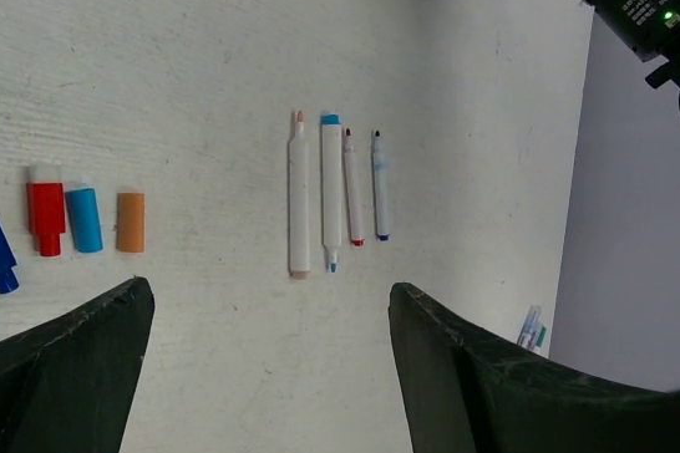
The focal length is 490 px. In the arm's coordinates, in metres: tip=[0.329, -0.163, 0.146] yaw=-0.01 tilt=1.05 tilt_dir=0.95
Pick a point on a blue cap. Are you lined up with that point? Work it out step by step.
Blue cap: pixel (80, 200)
Spot straight below the gripper: (99, 254)
Gap right in the image ~ -0.008 m
Gap up in the image ~ 0.026 m
Image right, in the arm's axes = (cos(yaw), sin(yaw)) = (cos(-0.01), sin(-0.01)) = (1.000, -0.010)
Image up, in the arm's axes = (-sin(yaw), cos(yaw)) = (0.010, 1.000)
Move = gap right * image right + gap up * image up = -0.008 * (1.000, -0.010) + 0.026 * (0.010, 1.000) = (-0.008, 0.026) m
New position = tip + move = (0.329, -0.163) + (-0.008, 0.026) = (0.321, -0.137) m
Length of the move = sqrt((-0.008)**2 + 0.026**2) = 0.027 m
Lined up (within 0.02 m)? 0.027 >= 0.02, so no
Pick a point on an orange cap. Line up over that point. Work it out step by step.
Orange cap: pixel (130, 202)
Spot straight below the gripper: (99, 254)
Gap right in the image ~ 0.018 m
Gap up in the image ~ 0.025 m
Image right, in the arm's axes = (cos(yaw), sin(yaw)) = (cos(-0.01), sin(-0.01)) = (1.000, -0.010)
Image up, in the arm's axes = (-sin(yaw), cos(yaw)) = (0.010, 1.000)
Move = gap right * image right + gap up * image up = 0.018 * (1.000, -0.010) + 0.025 * (0.010, 1.000) = (0.018, 0.025) m
New position = tip + move = (0.329, -0.163) + (0.018, 0.025) = (0.347, -0.138) m
Length of the move = sqrt(0.018**2 + 0.025**2) = 0.031 m
Lined up before moving (within 0.02 m)? 0.031 >= 0.02, so no
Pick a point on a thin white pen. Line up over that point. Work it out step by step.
Thin white pen: pixel (299, 146)
Spot straight below the gripper: (99, 254)
Gap right in the image ~ 0.134 m
Gap up in the image ~ 0.059 m
Image right, in the arm's axes = (cos(yaw), sin(yaw)) = (cos(-0.01), sin(-0.01)) = (1.000, -0.010)
Image up, in the arm's axes = (-sin(yaw), cos(yaw)) = (0.010, 1.000)
Move = gap right * image right + gap up * image up = 0.134 * (1.000, -0.010) + 0.059 * (0.010, 1.000) = (0.135, 0.058) m
New position = tip + move = (0.329, -0.163) + (0.135, 0.058) = (0.464, -0.105) m
Length of the move = sqrt(0.135**2 + 0.058**2) = 0.147 m
Lined up before moving (within 0.02 m)? 0.147 >= 0.02, so no
